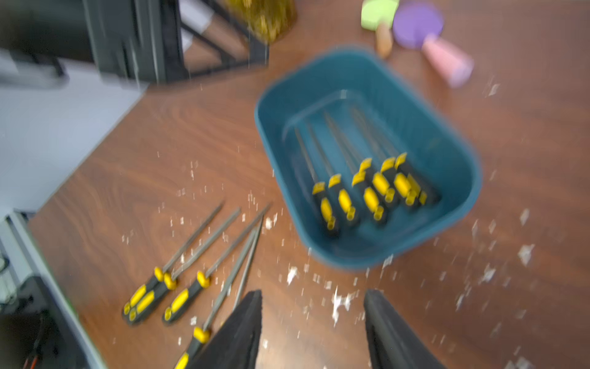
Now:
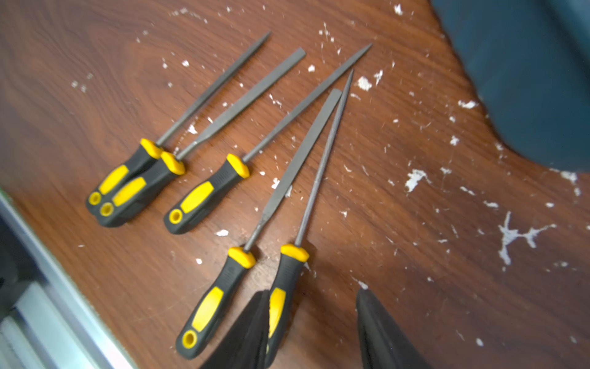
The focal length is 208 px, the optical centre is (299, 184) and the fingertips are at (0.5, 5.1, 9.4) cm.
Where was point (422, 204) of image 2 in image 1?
[295, 290]
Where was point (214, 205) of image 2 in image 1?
[189, 305]
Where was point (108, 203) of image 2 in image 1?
[134, 311]
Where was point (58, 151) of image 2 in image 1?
[109, 280]
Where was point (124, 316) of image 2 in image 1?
out of view
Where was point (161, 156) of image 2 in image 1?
[164, 277]
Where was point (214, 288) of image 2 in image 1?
[184, 356]
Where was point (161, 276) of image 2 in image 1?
[157, 355]
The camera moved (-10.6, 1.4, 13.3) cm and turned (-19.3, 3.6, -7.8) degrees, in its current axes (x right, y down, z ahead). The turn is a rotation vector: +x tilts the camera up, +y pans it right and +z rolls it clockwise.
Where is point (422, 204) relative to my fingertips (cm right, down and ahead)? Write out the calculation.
In image 1: (295, 290)
Lens distortion: small
Without the rotation = (295, 290) rotated by (19.3, -3.6, 7.8) degrees = (274, 210)
Parallax in x = 274 - 422 = -148 px
Pixels from centre = 274 - 299 = -25 px
Depth = (focal length · move right - pixels from centre · move ahead) / parallax = (208 · (-10.6) - (-25) · 13.3) / (-148) = (-2204.8 - (-332.5)) / (-148) = -1872.3 / (-148) = 12.7 cm
Right of the camera = (x - centre x) · depth / focal length = (422 - 299) · 12.7 / 208 = 7.5 cm
Down from the camera = (y - centre y) · depth / focal length = (204 - 184) · 12.7 / 208 = 1.2 cm
Offset = (right, down, depth) - fingertips = (7.5, 1.2, 12.7) - (0.5, 5.1, 9.4) = (7.0, -3.9, 3.3) cm
Between the fingers? no
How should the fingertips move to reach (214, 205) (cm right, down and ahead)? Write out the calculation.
In image 1: (189, 305)
Lens distortion: small
Without the rotation = (189, 305) rotated by (19.3, -3.6, 7.8) degrees = (175, 212)
Parallax in x = 175 - 214 = -39 px
Pixels from centre = 175 - 299 = -124 px
Depth = (focal length · move right - pixels from centre · move ahead) / parallax = (208 · (-10.6) - (-124) · 13.3) / (-39) = (-2204.8 - (-1649.2)) / (-39) = -555.6 / (-39) = 14.2 cm
Right of the camera = (x - centre x) · depth / focal length = (214 - 299) · 14.2 / 208 = -5.8 cm
Down from the camera = (y - centre y) · depth / focal length = (205 - 184) · 14.2 / 208 = 1.4 cm
Offset = (right, down, depth) - fingertips = (-5.8, 1.4, 14.2) - (0.5, 5.1, 9.4) = (-6.3, -3.7, 4.8) cm
Between the fingers? no
